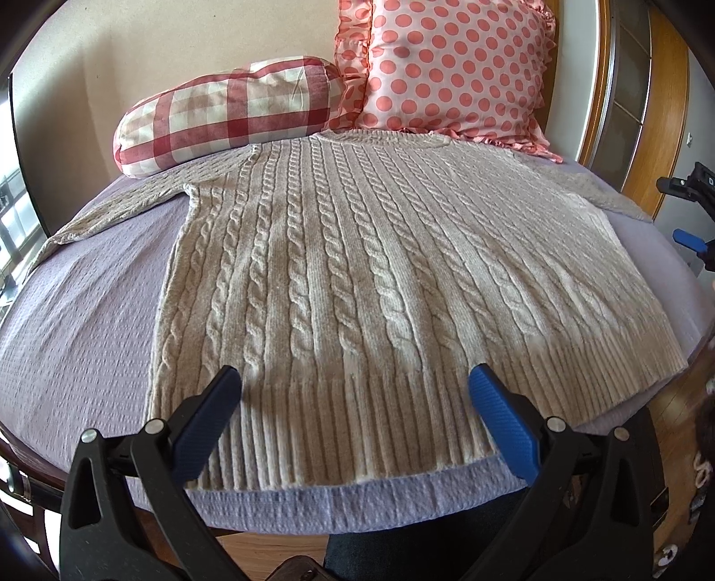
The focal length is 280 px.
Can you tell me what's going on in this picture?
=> A beige cable-knit sweater is spread out on a bed with a lavender cover and two patterned pillows, seen from above a black gripper with blue pads.
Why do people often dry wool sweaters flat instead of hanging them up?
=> To keep them from stretching
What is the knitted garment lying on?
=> It is lying on a bed with a pale purple cover.
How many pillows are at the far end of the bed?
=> There are two pillows.
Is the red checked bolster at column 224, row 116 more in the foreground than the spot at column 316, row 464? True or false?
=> false
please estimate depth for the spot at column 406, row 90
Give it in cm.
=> I'd estimate 36.6 centimeters.
